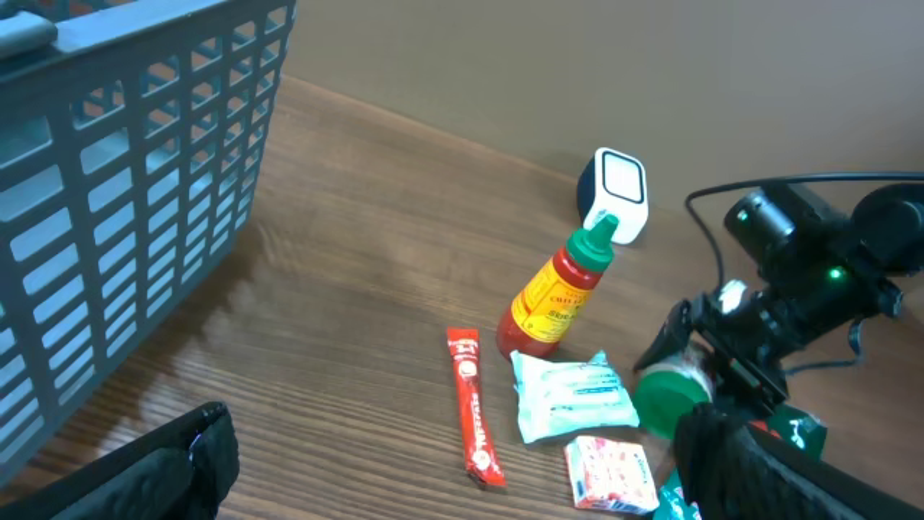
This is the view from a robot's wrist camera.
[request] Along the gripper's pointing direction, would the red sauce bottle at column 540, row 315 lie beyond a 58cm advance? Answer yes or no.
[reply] no
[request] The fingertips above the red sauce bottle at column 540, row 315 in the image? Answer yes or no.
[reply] no
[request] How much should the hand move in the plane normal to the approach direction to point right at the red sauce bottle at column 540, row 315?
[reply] right 7.2cm; down 16.7cm
